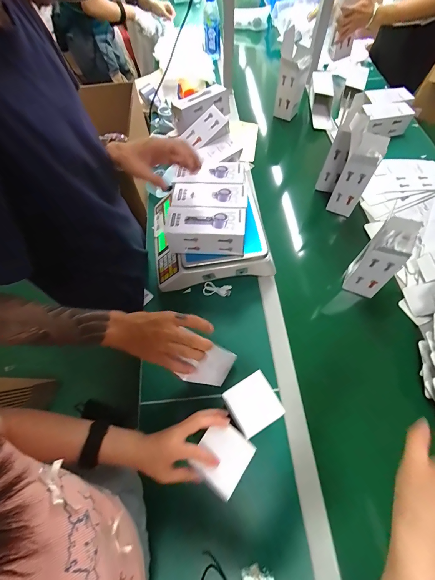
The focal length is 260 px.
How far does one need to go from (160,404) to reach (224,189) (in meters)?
0.482

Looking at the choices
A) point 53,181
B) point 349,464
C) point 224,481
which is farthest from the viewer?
point 349,464

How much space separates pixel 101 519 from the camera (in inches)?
9.58

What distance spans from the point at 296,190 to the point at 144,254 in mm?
1072

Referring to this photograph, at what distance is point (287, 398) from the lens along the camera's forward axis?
550 mm

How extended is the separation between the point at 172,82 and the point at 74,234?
91.0cm

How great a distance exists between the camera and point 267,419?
1.273 feet

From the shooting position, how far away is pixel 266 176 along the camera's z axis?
1351 millimetres

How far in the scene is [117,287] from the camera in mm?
606

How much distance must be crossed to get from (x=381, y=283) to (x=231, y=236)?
0.365 m

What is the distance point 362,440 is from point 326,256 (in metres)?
0.567

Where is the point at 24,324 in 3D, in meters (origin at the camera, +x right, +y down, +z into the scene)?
(-0.255, 0.045, 0.347)

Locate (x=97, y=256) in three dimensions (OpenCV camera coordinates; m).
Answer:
(-0.232, -0.065, 0.506)

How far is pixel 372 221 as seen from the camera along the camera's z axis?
29.89 inches

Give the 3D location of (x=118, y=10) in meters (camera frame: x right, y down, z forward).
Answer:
(-0.448, -1.271, 1.193)

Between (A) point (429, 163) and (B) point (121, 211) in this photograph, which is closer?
(B) point (121, 211)

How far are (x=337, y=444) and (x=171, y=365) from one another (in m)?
0.516

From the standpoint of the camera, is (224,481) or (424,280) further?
(424,280)

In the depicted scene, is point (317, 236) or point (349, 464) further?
point (317, 236)

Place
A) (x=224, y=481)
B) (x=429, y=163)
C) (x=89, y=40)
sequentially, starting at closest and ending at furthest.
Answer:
1. (x=224, y=481)
2. (x=429, y=163)
3. (x=89, y=40)

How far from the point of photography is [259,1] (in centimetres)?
183.1

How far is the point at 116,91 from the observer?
847 mm

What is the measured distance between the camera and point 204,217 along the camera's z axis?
54.3cm
